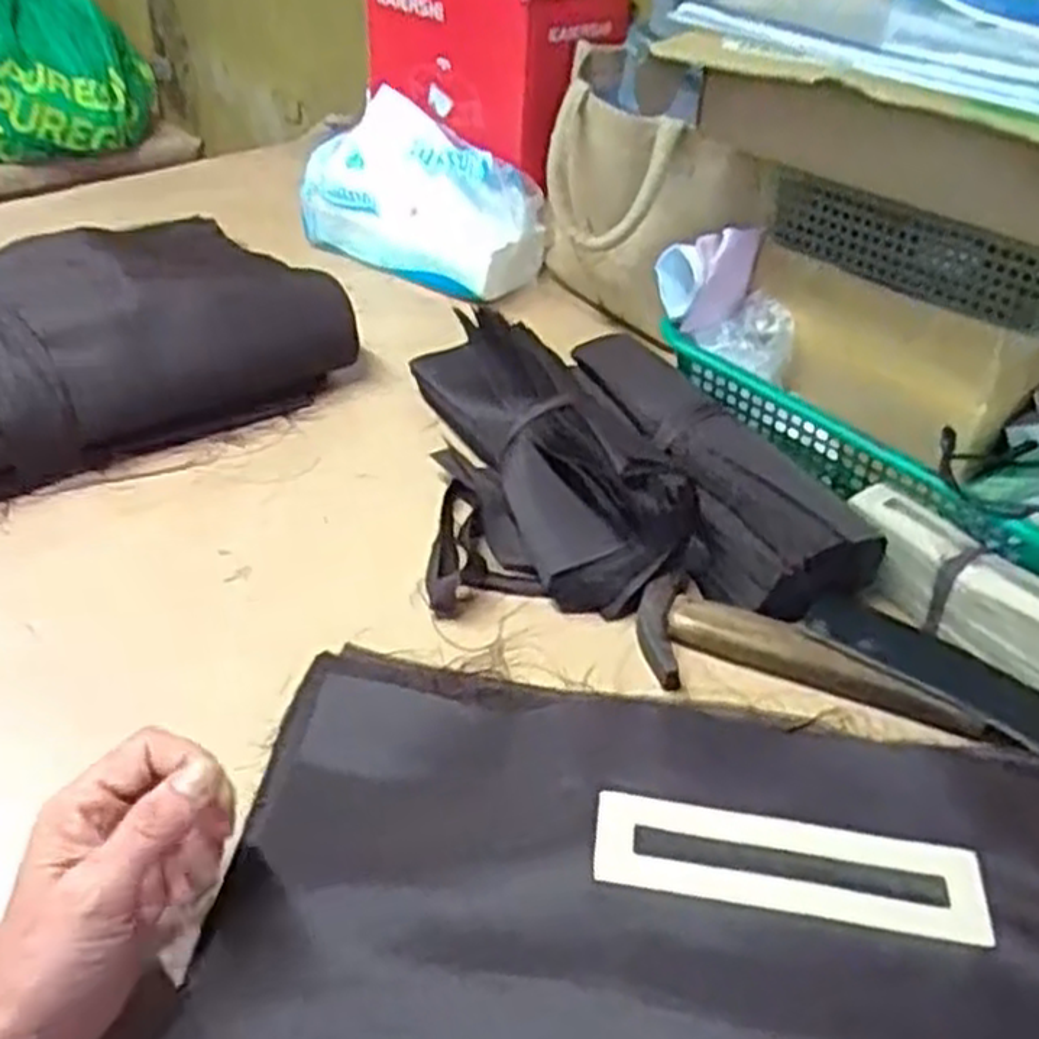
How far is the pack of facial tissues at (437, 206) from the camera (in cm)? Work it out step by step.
Edges: (319, 145), (530, 281)
Physical span: about 23.2 cm
Span in the image = sqrt((530 - 319)^2 + (281 - 145)^2) = 251 px
Focal length: about 1020 px
Depth = focal length * physical span / span in the image = 1020 * 23.2 / 251 = 94.3 cm
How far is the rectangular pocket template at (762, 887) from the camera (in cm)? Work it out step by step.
Edges: (594, 835), (988, 900)
Physical span: about 16.4 cm
Span in the image = sqrt((988 - 594)^2 + (900 - 835)^2) = 399 px
Depth = focal length * physical span / span in the image = 1020 * 16.4 / 399 = 41.9 cm
